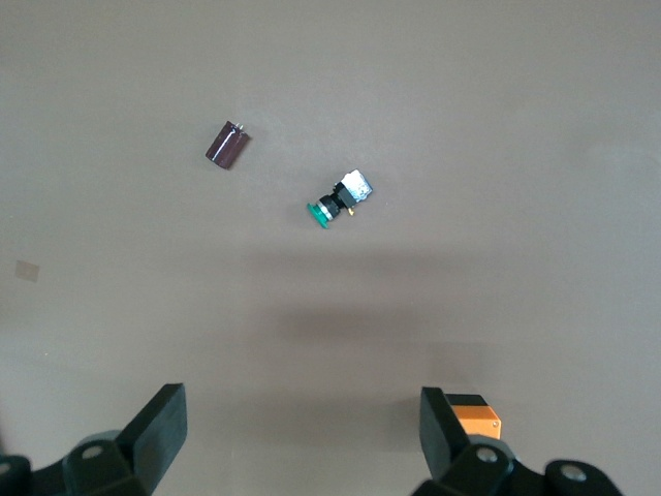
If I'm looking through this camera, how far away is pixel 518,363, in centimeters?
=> 54.5 centimeters from the camera.
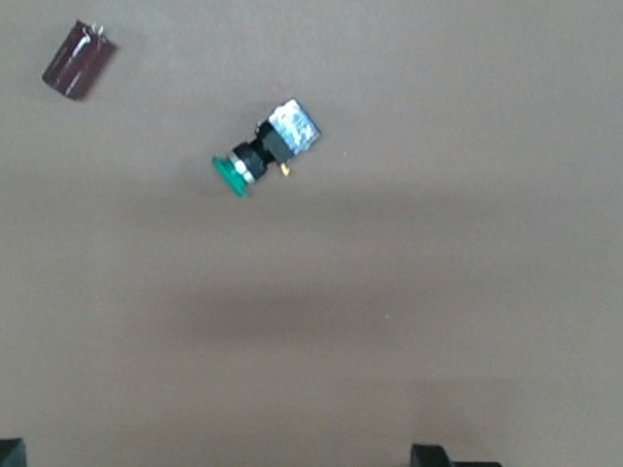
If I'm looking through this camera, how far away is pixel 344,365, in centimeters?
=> 54.0 centimeters from the camera.
